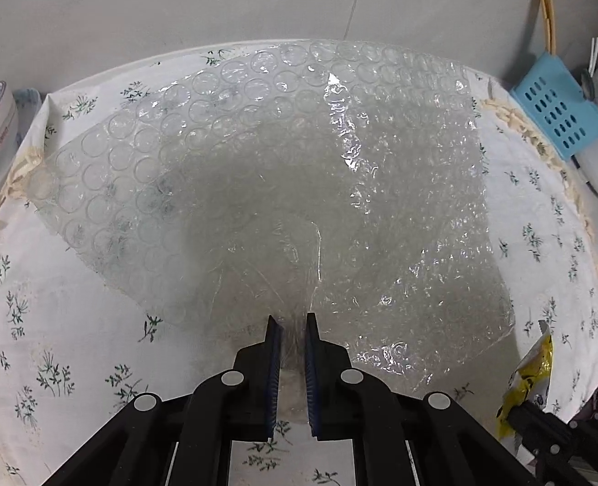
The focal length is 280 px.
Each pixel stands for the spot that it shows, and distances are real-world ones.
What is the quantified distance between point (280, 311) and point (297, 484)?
13.2 cm

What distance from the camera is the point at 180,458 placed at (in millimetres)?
42

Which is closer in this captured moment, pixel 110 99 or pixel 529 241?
pixel 110 99

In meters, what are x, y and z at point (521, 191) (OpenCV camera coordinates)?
(0.266, -0.066, 0.255)

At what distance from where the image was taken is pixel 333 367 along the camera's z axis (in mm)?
80

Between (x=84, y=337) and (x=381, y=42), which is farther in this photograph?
(x=381, y=42)

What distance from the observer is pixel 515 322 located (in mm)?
200

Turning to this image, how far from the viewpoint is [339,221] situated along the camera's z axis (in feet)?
0.40

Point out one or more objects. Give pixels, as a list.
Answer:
- flowered tablecloth (41, 323)
- clear bubble wrap sheet (292, 196)
- blue perforated basket (553, 104)

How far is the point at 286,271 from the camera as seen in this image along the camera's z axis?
0.12 meters

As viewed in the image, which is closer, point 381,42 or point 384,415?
point 384,415

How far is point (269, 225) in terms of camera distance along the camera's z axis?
0.12 meters

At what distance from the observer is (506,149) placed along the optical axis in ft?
0.90

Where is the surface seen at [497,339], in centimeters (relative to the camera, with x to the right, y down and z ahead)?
(17.4, 8.1, 19.0)

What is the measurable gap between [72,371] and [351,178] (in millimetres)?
215

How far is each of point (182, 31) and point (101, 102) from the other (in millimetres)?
114

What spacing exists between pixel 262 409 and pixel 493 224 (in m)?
0.27

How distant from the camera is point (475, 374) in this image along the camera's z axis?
7.02 inches
